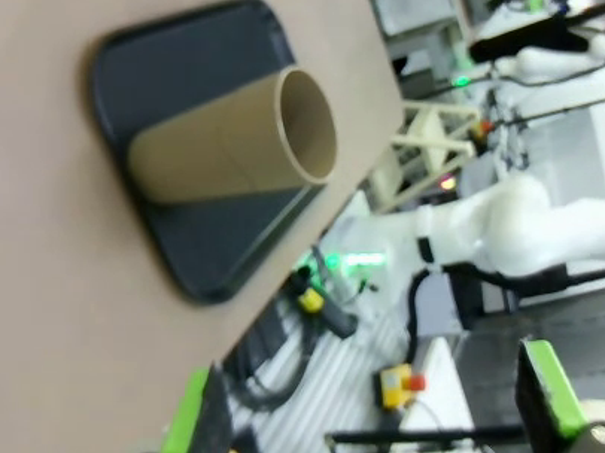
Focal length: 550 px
The tan cup @ (260, 139) less wide than 30 mm?
a: No
b: Yes
a: No
Give the true size of the tan cup @ (260, 139) along its longest axis.
a: 114 mm
b: 168 mm
c: 247 mm
d: 363 mm
b: 168 mm
Tell me the distance from the viewpoint to the tan cup @ (260, 139).
a: 356 mm
b: 2704 mm
c: 1376 mm
d: 700 mm
a: 356 mm
